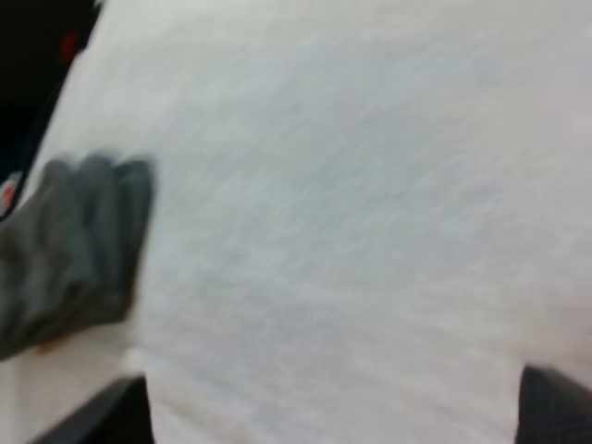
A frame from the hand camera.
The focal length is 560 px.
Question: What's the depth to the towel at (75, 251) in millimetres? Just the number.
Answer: 487

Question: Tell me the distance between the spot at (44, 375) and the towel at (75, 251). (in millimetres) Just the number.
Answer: 165

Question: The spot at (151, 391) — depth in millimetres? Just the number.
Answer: 474

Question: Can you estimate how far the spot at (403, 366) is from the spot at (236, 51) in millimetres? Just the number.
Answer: 326

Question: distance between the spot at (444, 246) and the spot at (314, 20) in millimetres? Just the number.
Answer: 232

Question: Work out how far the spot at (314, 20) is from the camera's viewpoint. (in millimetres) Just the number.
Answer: 469

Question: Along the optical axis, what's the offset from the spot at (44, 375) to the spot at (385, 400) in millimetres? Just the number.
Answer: -222

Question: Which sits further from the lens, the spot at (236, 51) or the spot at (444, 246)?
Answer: spot at (236, 51)

